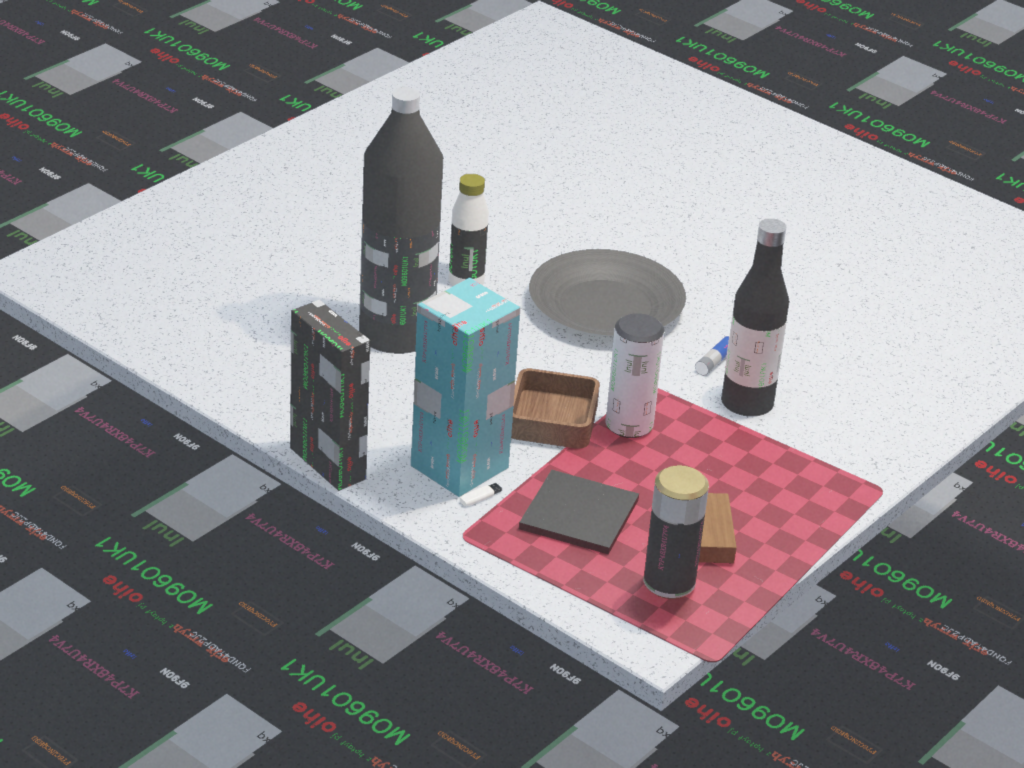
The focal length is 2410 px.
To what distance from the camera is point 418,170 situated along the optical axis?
8.567ft

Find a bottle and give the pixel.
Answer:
(469, 231)

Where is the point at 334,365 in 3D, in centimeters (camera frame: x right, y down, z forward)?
(-18.0, -1.9, 244.8)

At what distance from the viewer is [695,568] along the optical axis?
2.405 metres

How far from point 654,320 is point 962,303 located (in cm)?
50.2

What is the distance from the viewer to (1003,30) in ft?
17.023

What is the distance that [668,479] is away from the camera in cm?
235.7

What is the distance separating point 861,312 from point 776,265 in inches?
12.36

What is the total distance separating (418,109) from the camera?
8.544 feet

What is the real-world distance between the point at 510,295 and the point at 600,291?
108mm

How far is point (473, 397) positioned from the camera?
2.470 metres

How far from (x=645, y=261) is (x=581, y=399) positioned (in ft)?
0.921

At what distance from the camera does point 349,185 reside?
9.971 ft

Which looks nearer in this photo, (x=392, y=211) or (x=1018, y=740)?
(x=392, y=211)

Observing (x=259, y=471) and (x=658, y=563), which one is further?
(x=259, y=471)

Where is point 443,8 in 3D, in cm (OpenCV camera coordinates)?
(-14.5, -79.7, 511.7)

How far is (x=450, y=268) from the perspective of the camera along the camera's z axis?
285.7 centimetres

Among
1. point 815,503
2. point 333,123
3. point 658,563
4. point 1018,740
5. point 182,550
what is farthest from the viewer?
point 182,550

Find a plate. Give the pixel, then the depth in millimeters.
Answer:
(605,289), 2871 millimeters
